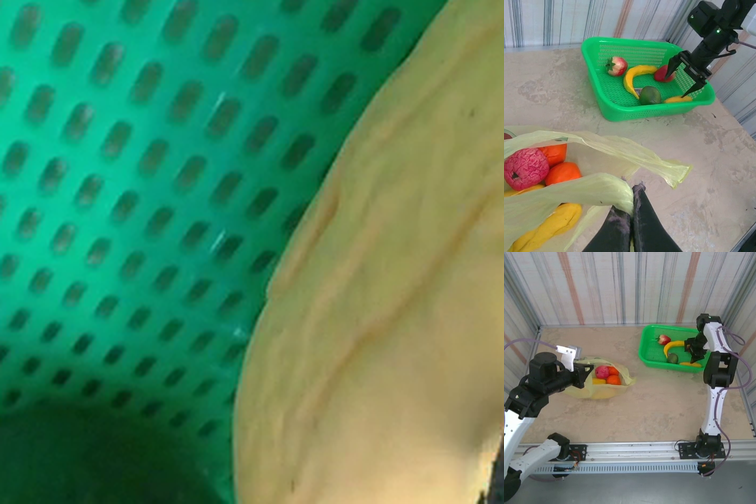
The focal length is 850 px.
Which lies at a shorter distance from the camera: point <117, 301> or point <359, 294>?
Answer: That's point <359, 294>.
please estimate depth for point <138, 284>
Answer: Approximately 6.0in.
How far off is point <228, 2> from whoever took this picture?
Answer: Estimated at 4.6in.
